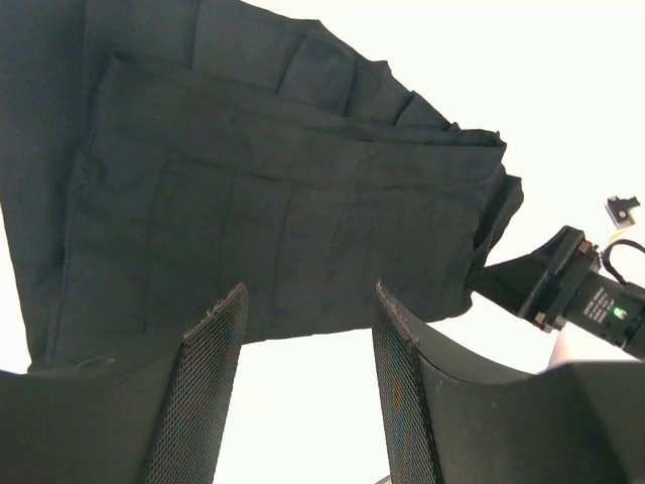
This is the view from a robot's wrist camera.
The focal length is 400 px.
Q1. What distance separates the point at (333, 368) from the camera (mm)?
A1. ~372 millimetres

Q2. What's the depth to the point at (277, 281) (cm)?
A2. ~29.5 centimetres

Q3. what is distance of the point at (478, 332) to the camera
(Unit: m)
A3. ~0.535 metres

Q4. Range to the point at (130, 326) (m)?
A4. ~0.233 metres

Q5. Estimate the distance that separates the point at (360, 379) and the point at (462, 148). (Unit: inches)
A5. ~9.7 inches

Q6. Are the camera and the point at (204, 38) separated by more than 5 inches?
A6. yes

